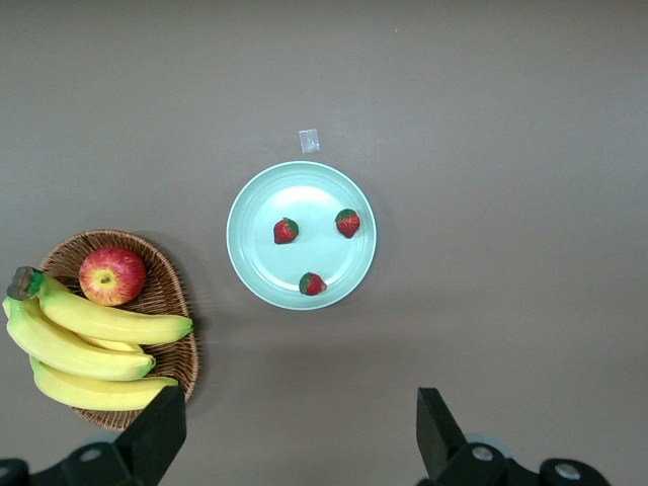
From where the picture was taken, the plate @ [307, 192] is about 53.2 centimeters away.
Centering the tool tip on the small red strawberry @ [347, 222] calls for a sideways translation of 3.6 centimeters right.
In the end effector frame, the vertical misalignment between the approach axis and the small red strawberry @ [347, 222] is 6.4 centimeters up.
In the gripper's frame, the plate @ [307, 192] sits relative to its pointing line, up or down, at 10.3 centimeters up.
Along the gripper's pointing direction, the small red strawberry @ [347, 222] lies ahead of the fingertips by 34.7 centimeters.
